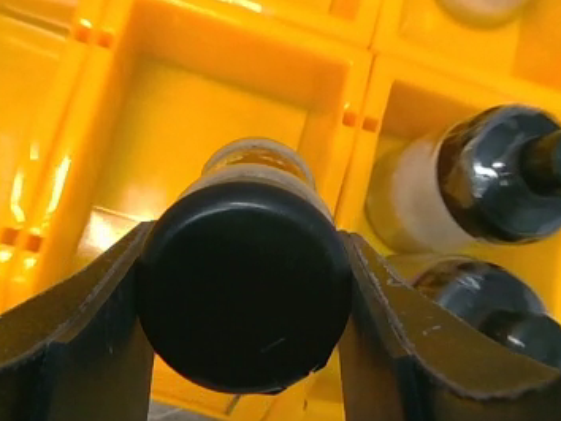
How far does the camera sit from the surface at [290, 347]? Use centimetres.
about 12.0 cm
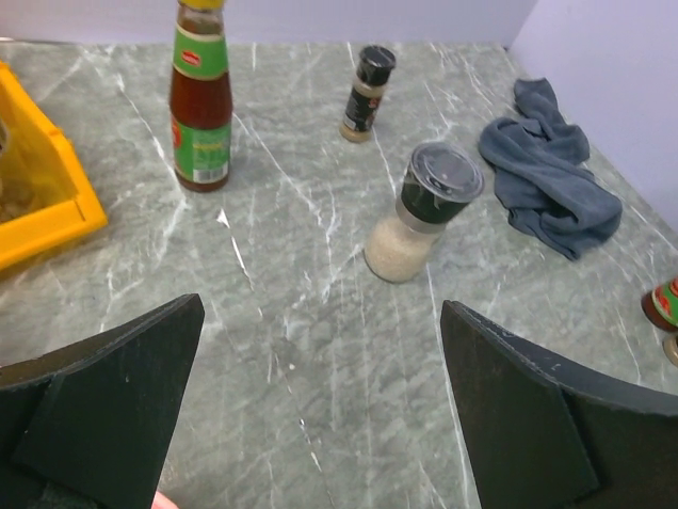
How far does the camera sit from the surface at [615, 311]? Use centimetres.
about 47.4 cm
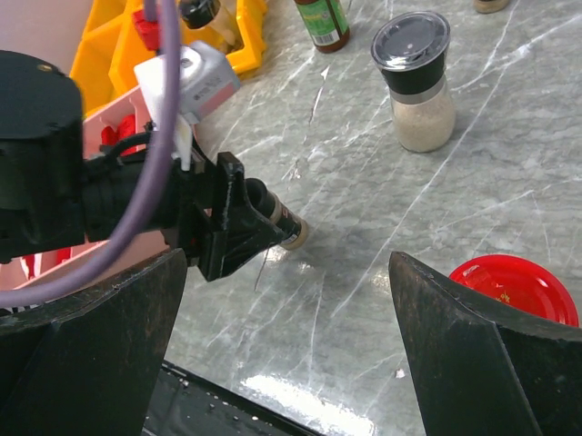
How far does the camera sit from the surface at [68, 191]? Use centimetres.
about 19.1 cm
